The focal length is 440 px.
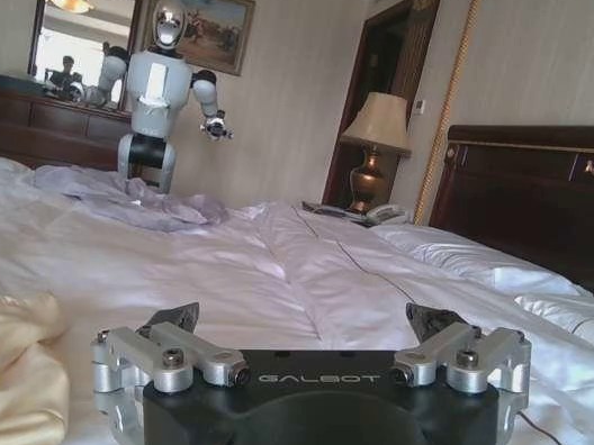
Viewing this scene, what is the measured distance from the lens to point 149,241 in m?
1.04

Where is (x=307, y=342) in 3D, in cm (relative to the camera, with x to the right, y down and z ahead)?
(1.6, 18.2, 67.6)

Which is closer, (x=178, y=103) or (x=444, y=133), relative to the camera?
(x=178, y=103)

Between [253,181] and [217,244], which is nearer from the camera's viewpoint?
[217,244]

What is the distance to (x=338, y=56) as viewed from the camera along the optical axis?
3.80 metres

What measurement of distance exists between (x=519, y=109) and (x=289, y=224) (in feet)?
3.98

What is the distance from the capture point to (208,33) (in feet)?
11.40

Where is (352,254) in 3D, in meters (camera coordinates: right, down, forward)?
(0.139, 0.080, 1.116)

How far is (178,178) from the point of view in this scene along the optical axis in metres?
3.69

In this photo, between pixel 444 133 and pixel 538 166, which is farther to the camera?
pixel 444 133

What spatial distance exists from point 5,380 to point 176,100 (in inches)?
71.40

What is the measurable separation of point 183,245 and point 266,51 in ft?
9.81

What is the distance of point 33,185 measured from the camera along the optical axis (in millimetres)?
1315

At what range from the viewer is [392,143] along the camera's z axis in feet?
8.29

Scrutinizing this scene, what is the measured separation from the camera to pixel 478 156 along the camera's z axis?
80.69 inches

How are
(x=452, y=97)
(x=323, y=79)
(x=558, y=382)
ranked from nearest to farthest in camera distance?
(x=558, y=382)
(x=452, y=97)
(x=323, y=79)

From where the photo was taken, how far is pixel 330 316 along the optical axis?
28.92 inches

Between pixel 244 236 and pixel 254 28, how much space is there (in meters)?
2.79

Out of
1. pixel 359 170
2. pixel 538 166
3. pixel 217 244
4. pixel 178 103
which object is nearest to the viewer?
pixel 217 244

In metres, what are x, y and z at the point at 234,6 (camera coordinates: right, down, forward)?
(-0.504, -1.748, 3.483)

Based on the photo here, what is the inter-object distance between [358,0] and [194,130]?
1803mm

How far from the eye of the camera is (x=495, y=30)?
2.15 m

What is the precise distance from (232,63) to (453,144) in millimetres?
2105
